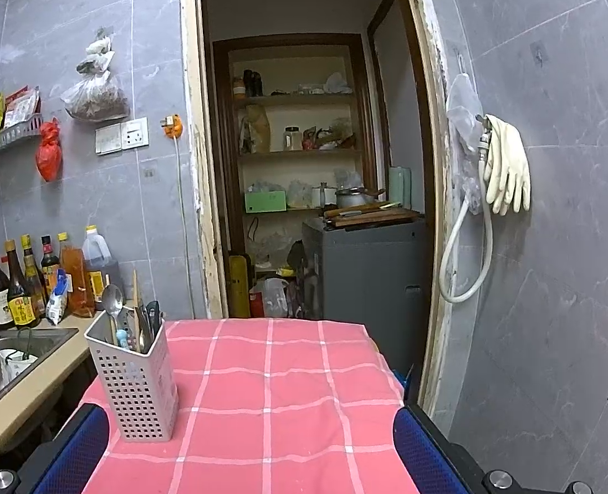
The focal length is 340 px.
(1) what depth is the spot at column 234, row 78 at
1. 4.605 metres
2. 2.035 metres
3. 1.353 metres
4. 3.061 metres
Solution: 2.
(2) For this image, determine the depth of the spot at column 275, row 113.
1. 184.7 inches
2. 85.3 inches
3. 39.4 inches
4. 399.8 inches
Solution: 2.
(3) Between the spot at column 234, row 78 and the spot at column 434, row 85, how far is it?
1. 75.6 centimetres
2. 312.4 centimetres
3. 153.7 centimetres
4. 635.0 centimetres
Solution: 3.
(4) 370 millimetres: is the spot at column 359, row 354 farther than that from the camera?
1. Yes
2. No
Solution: 1.
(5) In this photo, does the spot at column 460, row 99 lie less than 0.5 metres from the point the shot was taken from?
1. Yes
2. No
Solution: 2.
